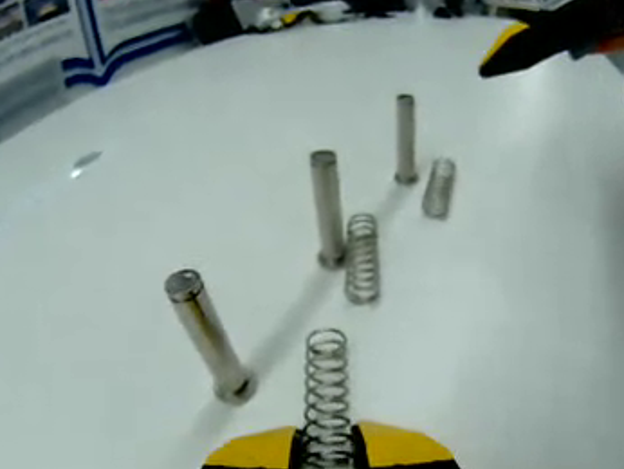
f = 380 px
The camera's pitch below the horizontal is 36°.
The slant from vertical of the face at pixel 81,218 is 90°.
